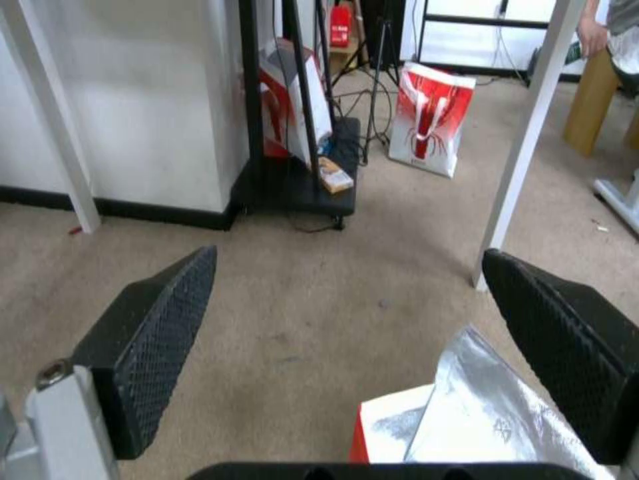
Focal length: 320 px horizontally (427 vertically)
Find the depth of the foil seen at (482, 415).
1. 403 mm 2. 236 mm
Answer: 1
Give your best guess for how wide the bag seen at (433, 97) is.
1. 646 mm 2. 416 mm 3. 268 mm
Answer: 3
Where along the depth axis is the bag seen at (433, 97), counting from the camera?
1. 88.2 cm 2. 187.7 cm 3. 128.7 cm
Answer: 3
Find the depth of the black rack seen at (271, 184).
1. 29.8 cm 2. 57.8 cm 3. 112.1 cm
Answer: 3
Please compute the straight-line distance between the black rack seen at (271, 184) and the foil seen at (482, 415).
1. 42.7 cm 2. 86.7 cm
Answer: 2
